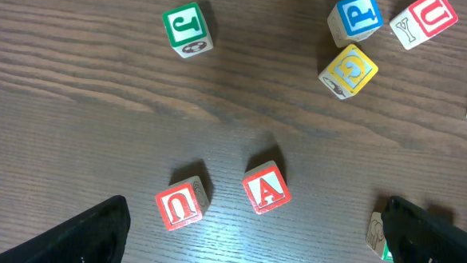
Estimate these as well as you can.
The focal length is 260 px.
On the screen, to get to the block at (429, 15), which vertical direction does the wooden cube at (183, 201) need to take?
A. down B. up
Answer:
B. up
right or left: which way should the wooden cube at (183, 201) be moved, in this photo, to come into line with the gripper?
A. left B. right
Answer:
B. right
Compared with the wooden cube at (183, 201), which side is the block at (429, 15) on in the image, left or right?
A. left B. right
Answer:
B. right
